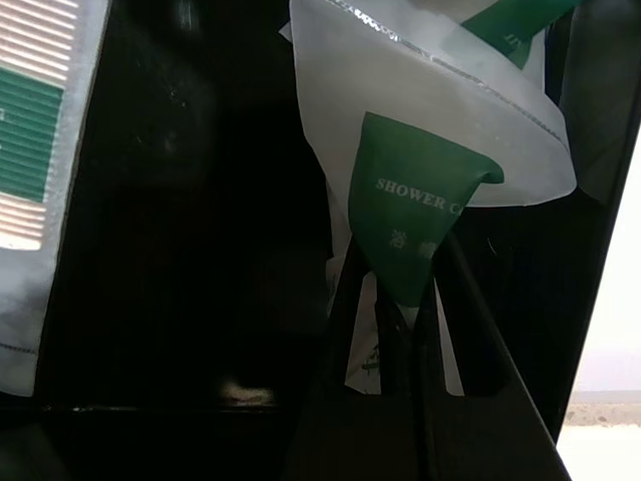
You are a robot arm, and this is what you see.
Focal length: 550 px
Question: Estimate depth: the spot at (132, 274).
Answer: 6 inches, roughly.

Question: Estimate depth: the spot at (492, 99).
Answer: 4 inches, roughly.

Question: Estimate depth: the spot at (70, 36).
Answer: 5 inches, roughly.

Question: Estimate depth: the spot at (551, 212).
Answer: 5 inches, roughly.

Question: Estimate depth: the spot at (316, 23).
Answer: 4 inches, roughly.

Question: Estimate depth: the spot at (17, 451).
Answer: 6 inches, roughly.

